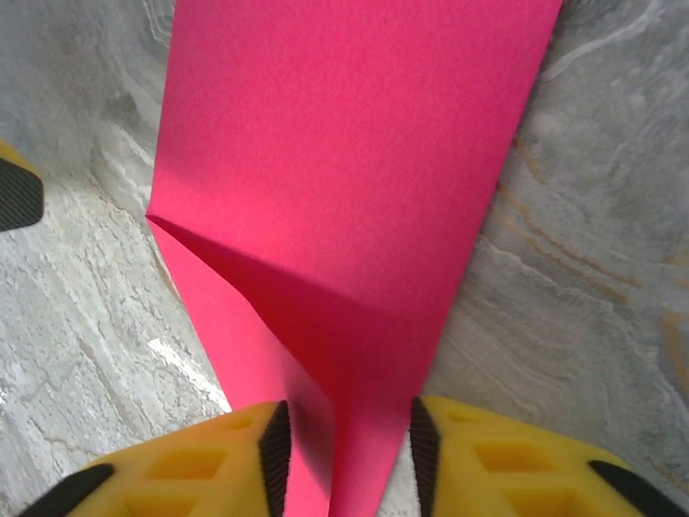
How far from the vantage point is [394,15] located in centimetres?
8.6

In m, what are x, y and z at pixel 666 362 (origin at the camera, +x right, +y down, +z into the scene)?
(0.060, 0.019, 0.078)

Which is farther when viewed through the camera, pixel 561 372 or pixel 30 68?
pixel 30 68

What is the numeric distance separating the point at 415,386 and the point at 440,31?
77 millimetres

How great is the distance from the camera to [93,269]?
0.150 m

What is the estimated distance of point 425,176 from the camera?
9.0 cm

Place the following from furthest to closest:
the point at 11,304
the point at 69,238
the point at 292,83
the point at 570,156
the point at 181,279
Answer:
the point at 11,304, the point at 69,238, the point at 181,279, the point at 292,83, the point at 570,156

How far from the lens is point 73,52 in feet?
0.448

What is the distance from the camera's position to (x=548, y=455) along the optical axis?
0.064 meters

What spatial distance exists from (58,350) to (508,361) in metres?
0.171

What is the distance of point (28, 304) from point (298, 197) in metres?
0.142

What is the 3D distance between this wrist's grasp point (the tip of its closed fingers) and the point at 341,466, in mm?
27

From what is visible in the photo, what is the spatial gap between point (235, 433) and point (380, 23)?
8.6 centimetres

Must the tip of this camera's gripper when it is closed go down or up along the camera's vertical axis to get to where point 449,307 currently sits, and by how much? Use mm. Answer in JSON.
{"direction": "up", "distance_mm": 25}

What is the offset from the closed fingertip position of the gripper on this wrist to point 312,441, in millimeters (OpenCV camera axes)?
(-10, 14, 20)

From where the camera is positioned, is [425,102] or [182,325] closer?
[425,102]

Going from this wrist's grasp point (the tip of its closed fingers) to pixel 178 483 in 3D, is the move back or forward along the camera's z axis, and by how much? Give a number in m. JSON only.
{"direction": "back", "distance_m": 0.035}

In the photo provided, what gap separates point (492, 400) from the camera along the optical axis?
94 millimetres

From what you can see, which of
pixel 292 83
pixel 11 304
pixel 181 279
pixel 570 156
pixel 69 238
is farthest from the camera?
pixel 11 304

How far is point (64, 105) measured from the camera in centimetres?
14.3

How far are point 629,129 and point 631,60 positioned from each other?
0.012 metres

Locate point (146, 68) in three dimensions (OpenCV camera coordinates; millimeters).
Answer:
(-59, -57, 124)

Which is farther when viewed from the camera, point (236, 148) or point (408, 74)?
point (236, 148)

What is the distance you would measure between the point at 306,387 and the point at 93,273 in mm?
94

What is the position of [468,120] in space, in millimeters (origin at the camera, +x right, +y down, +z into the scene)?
(25, -28, 85)

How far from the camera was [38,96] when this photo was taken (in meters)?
0.148

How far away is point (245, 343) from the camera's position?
12.0 centimetres
